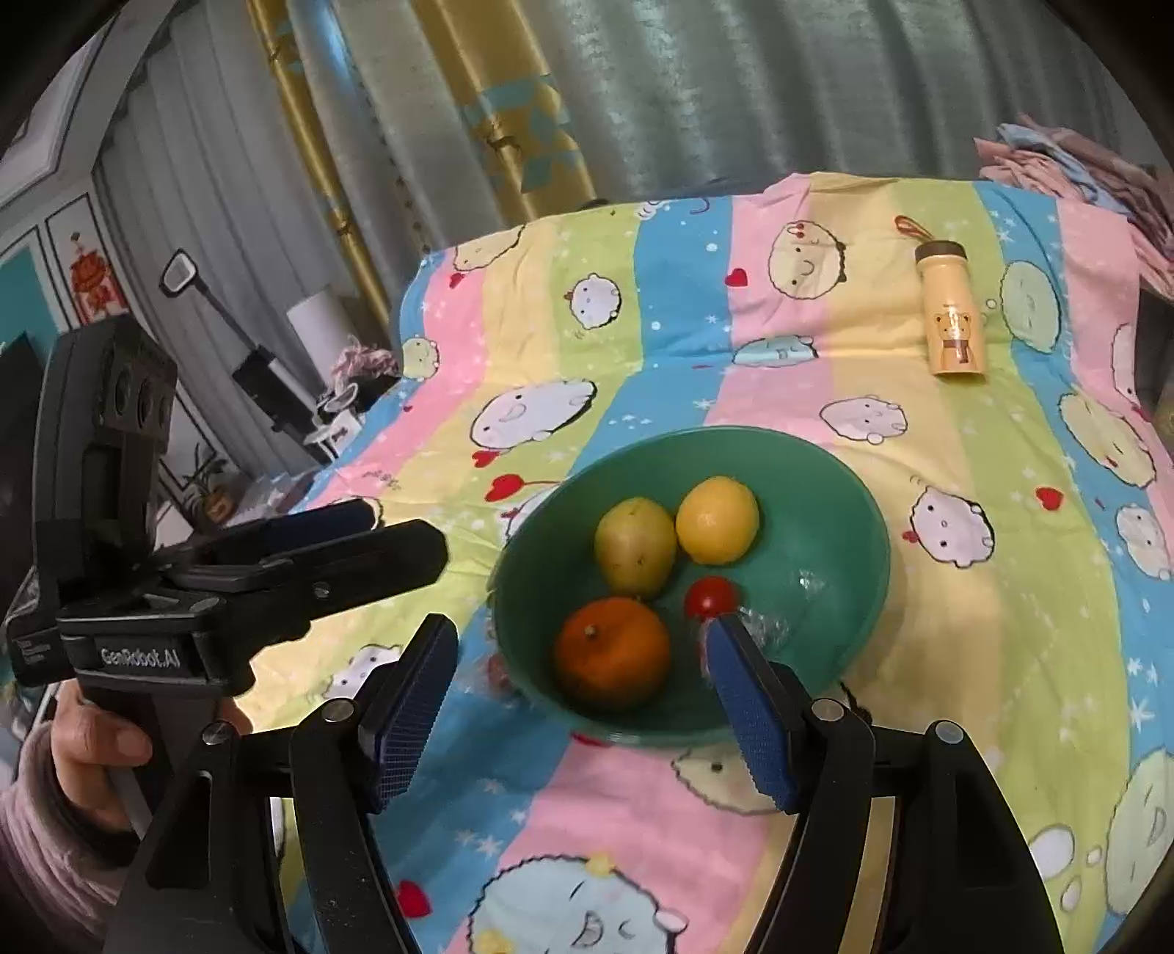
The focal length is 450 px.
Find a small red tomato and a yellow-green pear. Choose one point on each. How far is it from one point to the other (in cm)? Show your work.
Small red tomato: at (710, 596), depth ≈ 25.0 cm
Yellow-green pear: at (635, 545), depth ≈ 27.4 cm
Offset in the image plane ≈ 5.0 cm
Depth offset = 27.4 - 25.0 = 2.4 cm
Distance = √(offset in the image plane² + depth offset²) = √(5.0² + 2.4²) = 5.5 cm
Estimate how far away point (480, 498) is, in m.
0.445
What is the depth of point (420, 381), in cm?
71.7
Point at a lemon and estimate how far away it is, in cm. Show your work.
Location: (717, 519)
Edge pixels: (675, 521), (760, 521)
Size in pixels = 760 - 675 = 85 px
Actual size ≈ 5.5 cm
Distance from the camera = focal length · actual size / size in pixels = 450 · 5.5 / 85 = 29.1 cm
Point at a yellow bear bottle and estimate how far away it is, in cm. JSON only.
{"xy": [951, 323], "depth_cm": 30.4}
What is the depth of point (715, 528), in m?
0.271
